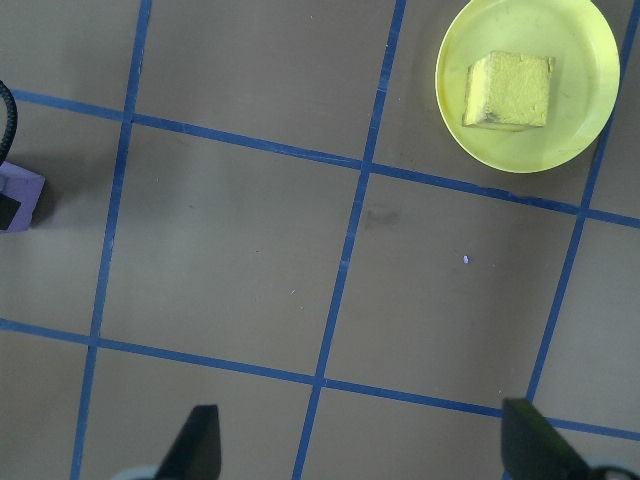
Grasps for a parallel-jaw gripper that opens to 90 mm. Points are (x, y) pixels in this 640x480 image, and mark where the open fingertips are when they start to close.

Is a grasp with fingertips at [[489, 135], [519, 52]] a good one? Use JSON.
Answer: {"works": true}

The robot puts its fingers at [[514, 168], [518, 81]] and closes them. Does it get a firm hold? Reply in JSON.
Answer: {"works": false, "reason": "finger_hits_object"}

